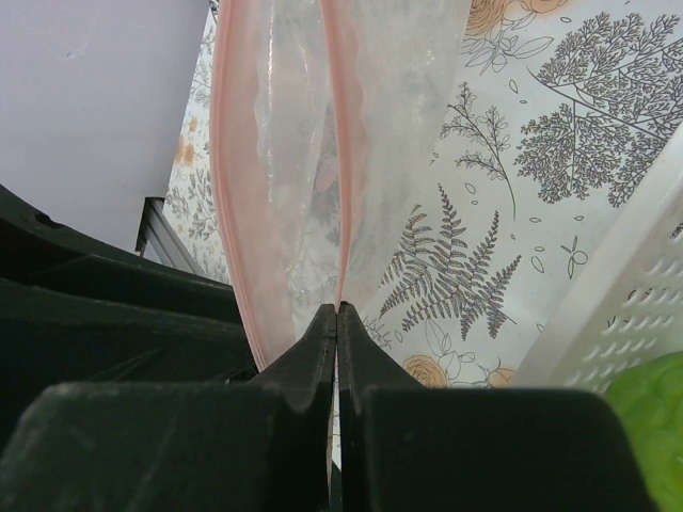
Depth check: is the surface at (82, 177) in front of the surface at (488, 184) from the camera's point of view?
A. Yes
B. No
B
Depth check: is the surface at (167, 21) in front of the surface at (180, 334) from the camera's point of view?
A. No
B. Yes
A
Depth check: is the surface at (635, 411) in front of the surface at (132, 25) from the camera's point of view?
A. No
B. Yes
B
Report the depth value at the surface at (538, 111).
A. 462mm
B. 151mm
C. 219mm
D. 318mm
C
Measure the surface at (180, 334) to the surface at (635, 411), straight line.
A. 660mm
B. 148mm
C. 312mm
B
